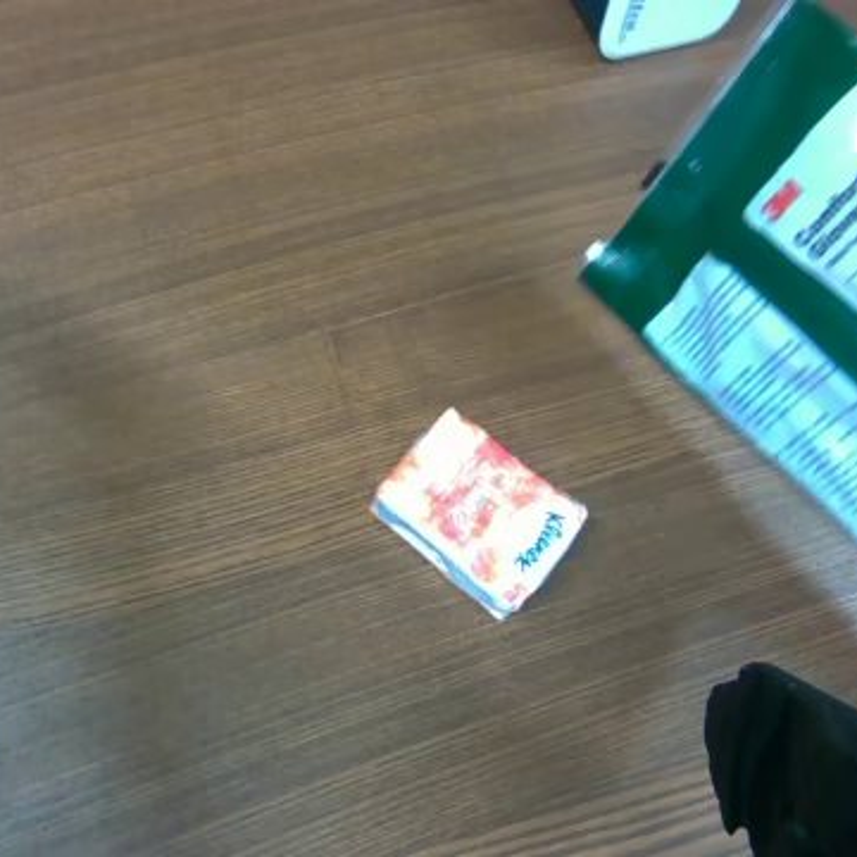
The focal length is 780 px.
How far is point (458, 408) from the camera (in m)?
0.357
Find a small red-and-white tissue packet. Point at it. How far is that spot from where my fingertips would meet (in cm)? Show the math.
Where the fingertips would meet: at (354, 704), depth ≈ 9.5 cm
Small red-and-white tissue packet: at (467, 503), depth ≈ 31.4 cm
Forward = object depth - fingertip depth = 31.4 - 9.5 = 21.9 cm
Right of the fingertips ≈ 4.4 cm
Down from the fingertips ≈ -0.4 cm
Straight-line distance = √(forward² + right² + down²) = √(21.9² + 4.4² + (-0.4)²) = 22.3 cm
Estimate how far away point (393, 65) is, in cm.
42.6
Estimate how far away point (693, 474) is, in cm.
35.4
